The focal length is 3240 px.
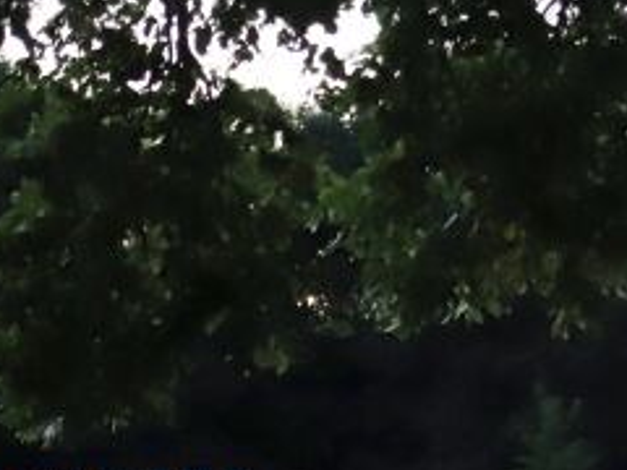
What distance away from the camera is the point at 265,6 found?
1731 cm

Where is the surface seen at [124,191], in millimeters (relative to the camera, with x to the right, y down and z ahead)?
(-1139, -260, 19527)

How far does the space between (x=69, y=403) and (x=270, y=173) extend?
2047mm

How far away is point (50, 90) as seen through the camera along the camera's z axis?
68.2 feet

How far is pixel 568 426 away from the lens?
70307mm

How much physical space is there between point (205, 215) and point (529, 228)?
1972 millimetres

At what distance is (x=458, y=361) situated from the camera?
249 ft

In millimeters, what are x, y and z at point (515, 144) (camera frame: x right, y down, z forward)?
(1198, -534, 19418)

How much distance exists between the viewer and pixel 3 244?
20884 mm

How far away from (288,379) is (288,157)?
5860 centimetres

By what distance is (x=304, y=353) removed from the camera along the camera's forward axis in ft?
67.4

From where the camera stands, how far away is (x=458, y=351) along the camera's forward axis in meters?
76.1

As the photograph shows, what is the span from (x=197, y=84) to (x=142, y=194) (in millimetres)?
987

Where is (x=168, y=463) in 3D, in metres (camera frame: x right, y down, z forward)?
(-3.49, 5.51, 78.10)

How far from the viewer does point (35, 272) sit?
2069cm

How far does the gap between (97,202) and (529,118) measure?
2.64 metres

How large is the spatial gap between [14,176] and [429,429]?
53129mm

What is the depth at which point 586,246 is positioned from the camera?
19.7 meters
